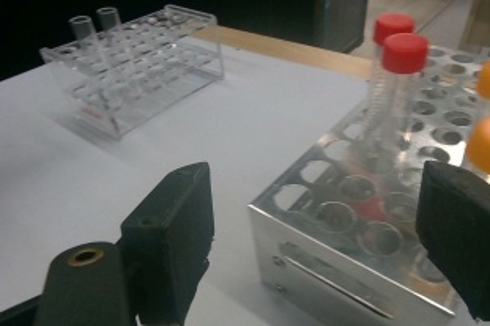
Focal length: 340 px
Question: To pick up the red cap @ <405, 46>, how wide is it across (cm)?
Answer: 2.0

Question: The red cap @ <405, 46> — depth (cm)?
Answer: 15.5

